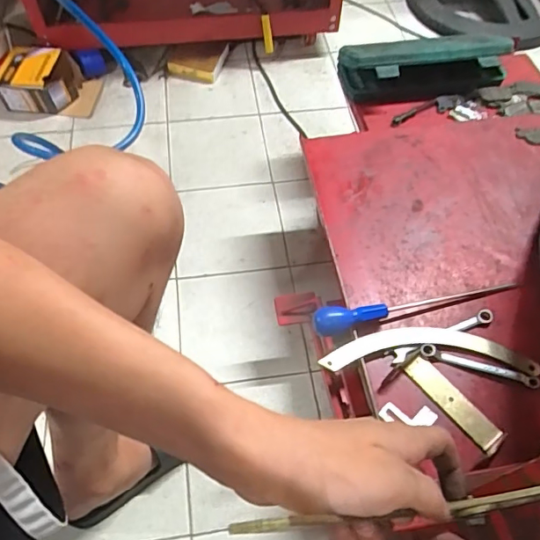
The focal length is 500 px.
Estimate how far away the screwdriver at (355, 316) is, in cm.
61.8
